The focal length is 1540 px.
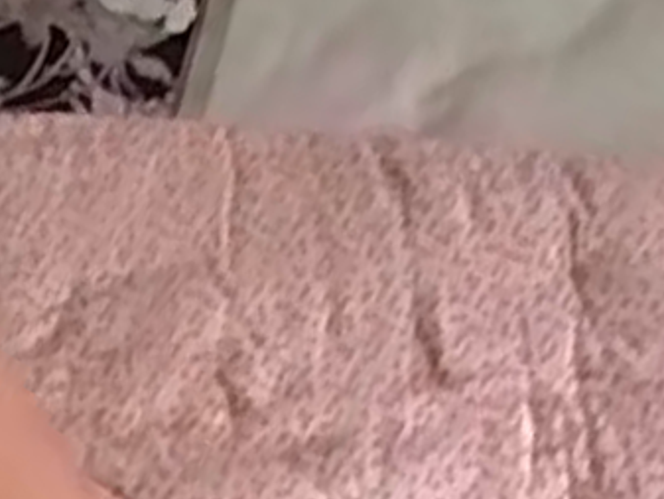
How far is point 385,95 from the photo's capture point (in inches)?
32.09

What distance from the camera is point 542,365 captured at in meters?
0.741

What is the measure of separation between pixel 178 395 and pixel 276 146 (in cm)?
14.5

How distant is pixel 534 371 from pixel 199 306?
0.511 feet

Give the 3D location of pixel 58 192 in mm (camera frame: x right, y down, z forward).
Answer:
(-131, -27, 733)

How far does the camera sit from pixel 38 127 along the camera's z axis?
74.9cm

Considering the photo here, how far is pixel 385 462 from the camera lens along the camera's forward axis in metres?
0.700

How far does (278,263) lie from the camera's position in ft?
2.424

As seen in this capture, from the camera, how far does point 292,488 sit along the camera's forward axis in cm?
68.5

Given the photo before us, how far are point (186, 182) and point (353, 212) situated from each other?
0.082 meters

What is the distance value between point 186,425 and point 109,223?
0.107 metres

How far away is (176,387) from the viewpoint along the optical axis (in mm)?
698

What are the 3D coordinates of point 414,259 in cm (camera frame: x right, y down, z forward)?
(3.8, 0.4, 75.3)

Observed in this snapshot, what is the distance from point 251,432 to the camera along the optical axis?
694 millimetres

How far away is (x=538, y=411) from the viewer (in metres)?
0.729

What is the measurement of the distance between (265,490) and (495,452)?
106mm

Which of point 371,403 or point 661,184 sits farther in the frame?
point 661,184

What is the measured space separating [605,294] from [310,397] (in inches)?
6.01

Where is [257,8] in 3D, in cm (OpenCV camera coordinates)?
(-4.0, -13.1, 84.3)
